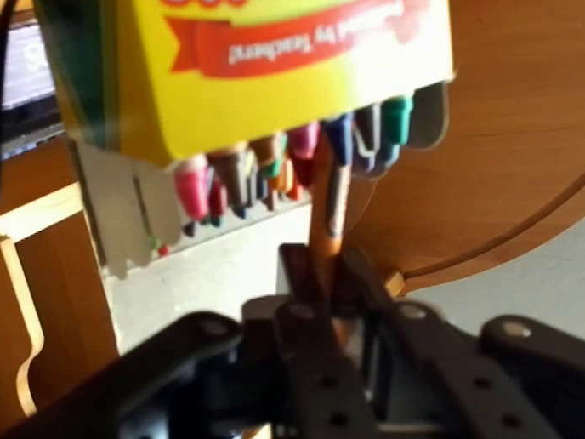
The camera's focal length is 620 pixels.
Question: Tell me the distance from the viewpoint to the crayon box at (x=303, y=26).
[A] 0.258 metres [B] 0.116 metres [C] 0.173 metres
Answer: B

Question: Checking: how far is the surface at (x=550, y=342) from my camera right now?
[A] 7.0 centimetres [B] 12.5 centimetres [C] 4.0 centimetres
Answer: B

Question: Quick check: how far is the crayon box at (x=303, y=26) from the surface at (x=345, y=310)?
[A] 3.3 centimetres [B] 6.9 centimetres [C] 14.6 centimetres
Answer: B

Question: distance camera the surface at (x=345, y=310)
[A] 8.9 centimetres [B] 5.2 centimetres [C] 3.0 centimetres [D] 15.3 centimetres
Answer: D

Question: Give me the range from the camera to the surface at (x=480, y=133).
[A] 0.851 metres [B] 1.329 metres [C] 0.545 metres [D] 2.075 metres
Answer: C

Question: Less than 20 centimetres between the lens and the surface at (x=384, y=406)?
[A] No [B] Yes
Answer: B

